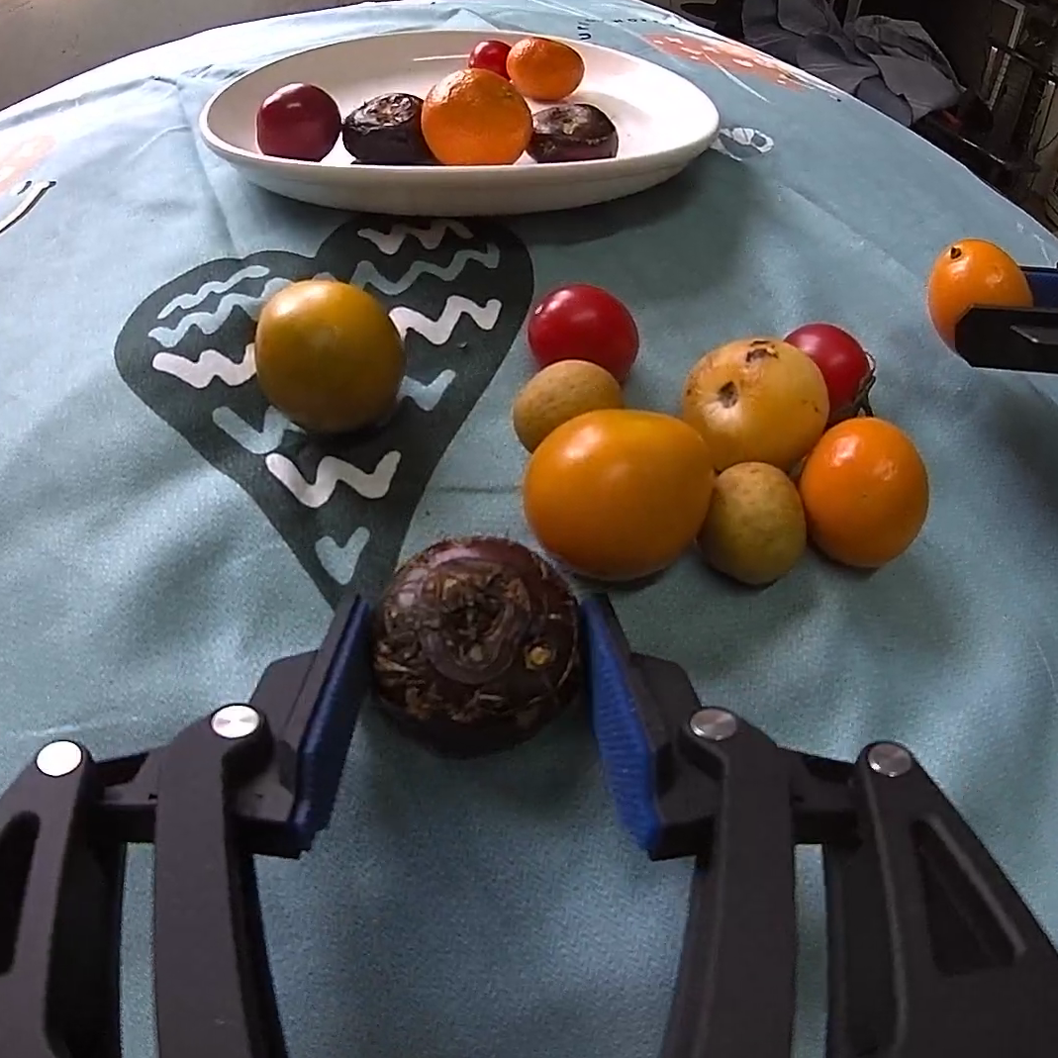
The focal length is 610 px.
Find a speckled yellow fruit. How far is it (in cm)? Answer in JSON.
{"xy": [562, 390], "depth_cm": 14.3}
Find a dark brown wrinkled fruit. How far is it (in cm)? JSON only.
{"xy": [474, 626], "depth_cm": 10.4}
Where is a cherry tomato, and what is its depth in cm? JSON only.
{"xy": [579, 323], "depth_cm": 15.7}
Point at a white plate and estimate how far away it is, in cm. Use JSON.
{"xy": [667, 122], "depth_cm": 27.2}
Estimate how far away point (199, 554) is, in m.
0.132
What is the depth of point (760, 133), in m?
0.285
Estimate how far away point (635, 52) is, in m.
0.364
